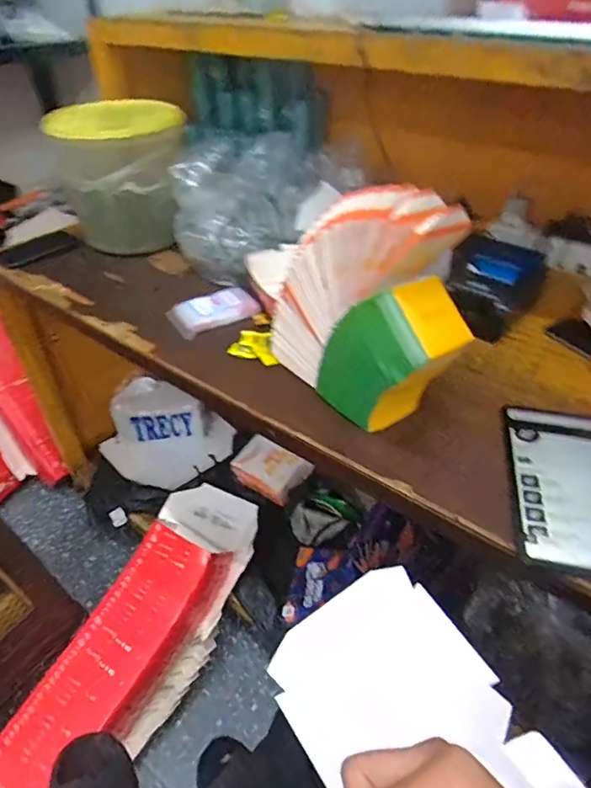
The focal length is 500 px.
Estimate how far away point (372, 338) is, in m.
0.577
